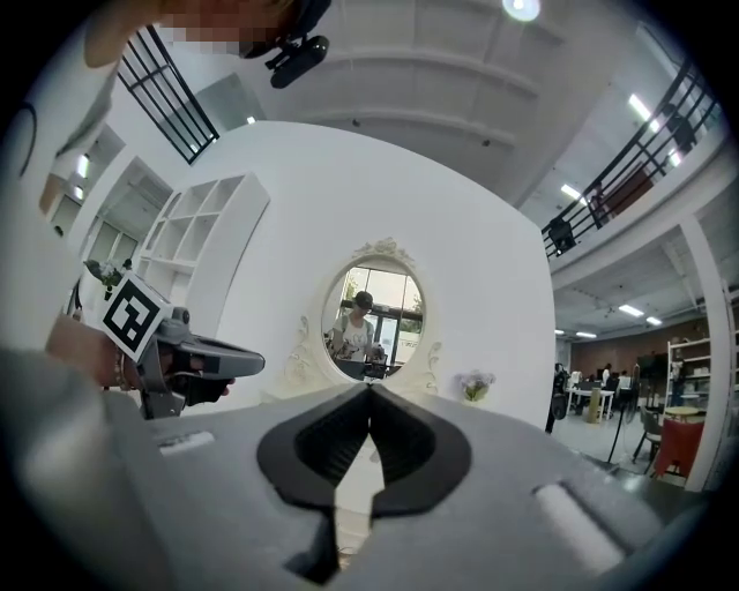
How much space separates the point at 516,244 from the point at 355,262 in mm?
998

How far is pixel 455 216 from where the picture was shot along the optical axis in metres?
0.925

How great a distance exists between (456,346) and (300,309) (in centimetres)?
73.4

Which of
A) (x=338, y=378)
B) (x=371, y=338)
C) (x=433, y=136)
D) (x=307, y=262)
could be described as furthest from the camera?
(x=433, y=136)

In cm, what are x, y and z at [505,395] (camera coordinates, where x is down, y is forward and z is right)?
(47.7, 63.5, 62.6)

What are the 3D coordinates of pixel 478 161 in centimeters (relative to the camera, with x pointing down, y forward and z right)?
(-327.7, 327.9, 261.8)

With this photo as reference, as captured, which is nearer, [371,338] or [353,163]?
[371,338]

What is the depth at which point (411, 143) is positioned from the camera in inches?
139.22

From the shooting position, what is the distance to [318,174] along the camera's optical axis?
3.546 feet

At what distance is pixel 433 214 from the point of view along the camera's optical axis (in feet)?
3.044

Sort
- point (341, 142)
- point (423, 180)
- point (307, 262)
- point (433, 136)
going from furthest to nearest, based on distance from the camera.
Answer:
point (433, 136) → point (341, 142) → point (423, 180) → point (307, 262)

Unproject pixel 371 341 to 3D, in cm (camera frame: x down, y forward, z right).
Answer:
(21.1, 76.6, -0.4)

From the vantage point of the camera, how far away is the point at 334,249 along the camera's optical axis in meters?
0.875

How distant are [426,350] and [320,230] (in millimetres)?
818

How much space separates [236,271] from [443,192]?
4.561 ft

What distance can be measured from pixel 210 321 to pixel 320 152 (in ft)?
4.792

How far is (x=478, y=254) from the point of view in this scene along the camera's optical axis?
0.848 metres

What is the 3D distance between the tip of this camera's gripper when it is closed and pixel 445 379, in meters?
0.720

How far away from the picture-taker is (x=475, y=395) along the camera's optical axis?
0.543 metres

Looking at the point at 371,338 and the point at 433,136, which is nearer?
the point at 371,338

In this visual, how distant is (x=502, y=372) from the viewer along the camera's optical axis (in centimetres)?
66.9

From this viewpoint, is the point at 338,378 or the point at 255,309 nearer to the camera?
the point at 338,378

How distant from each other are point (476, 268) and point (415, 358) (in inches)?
21.92

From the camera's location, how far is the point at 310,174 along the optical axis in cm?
109.0

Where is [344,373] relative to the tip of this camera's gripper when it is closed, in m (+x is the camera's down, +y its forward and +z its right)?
(0.295, 0.615, -0.113)

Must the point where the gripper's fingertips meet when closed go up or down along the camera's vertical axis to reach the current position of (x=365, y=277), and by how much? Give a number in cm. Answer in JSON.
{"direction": "up", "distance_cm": 13.4}

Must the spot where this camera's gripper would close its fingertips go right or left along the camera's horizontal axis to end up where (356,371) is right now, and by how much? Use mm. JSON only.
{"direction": "left", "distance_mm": 62}
